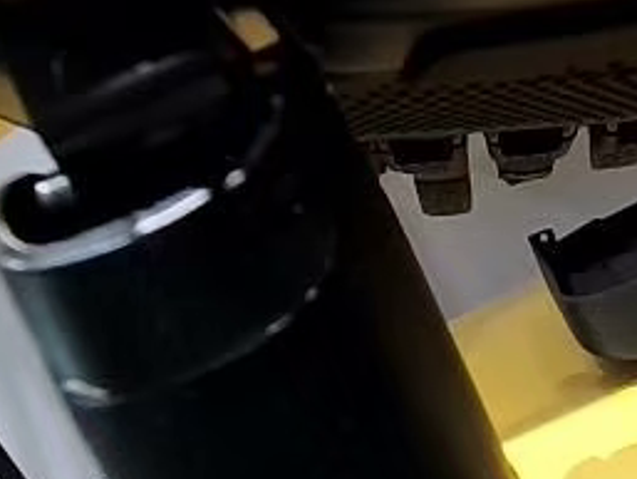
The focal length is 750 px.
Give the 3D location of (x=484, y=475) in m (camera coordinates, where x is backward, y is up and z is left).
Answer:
(-0.071, -0.023, -0.016)

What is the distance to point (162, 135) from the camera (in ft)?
0.211

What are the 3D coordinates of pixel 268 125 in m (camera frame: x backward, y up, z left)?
(-0.063, 0.009, 0.004)

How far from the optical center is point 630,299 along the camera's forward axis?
28.4 cm

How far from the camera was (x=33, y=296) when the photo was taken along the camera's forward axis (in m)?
0.068

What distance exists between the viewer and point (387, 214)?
2.72 inches

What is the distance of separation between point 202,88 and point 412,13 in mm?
18

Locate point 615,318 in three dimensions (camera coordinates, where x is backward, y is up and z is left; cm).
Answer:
(-29.0, -3.2, -12.1)

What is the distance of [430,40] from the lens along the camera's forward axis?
0.212 ft

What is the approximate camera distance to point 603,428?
288mm

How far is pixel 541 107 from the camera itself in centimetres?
8.2

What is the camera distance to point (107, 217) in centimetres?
6.7

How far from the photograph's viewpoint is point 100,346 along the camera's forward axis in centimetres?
6.6
